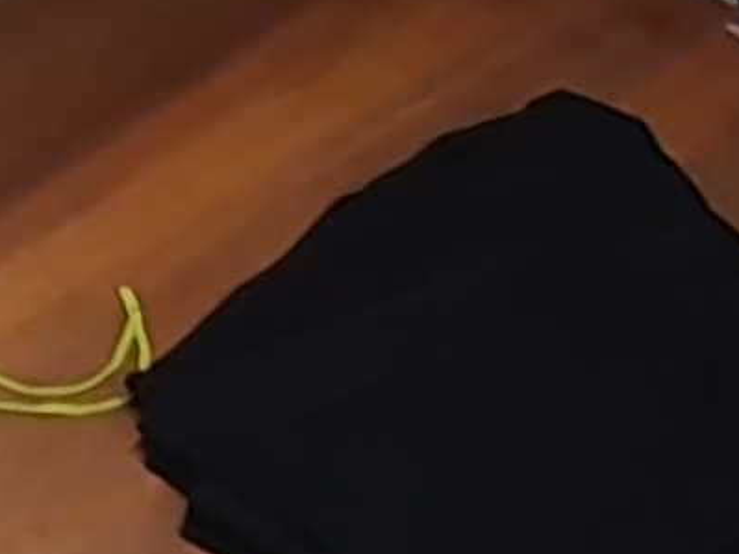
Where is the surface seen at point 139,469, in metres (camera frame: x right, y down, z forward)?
(-0.158, 0.133, 0.977)

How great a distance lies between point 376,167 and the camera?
1211 mm

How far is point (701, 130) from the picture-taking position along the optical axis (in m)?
1.386

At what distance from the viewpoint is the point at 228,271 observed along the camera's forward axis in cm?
110.2

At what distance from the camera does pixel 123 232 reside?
109.3 centimetres

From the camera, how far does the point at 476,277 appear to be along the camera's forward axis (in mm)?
1153

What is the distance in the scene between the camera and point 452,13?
144.0 centimetres

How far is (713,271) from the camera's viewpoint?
1202 mm

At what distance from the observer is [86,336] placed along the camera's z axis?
1034mm

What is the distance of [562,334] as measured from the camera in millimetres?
1134

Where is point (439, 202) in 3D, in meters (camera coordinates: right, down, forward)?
(0.053, -0.060, 1.187)
